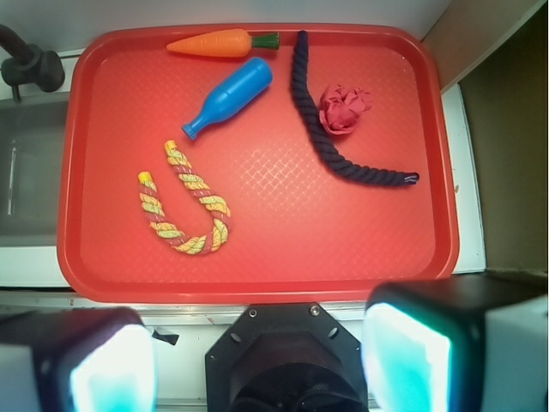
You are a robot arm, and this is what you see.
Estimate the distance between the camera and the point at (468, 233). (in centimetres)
30.4

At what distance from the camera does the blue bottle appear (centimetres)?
28.6

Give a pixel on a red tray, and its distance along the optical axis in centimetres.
(94, 257), 28.7 cm

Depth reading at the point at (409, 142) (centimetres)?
30.8

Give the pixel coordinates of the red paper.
(343, 108)

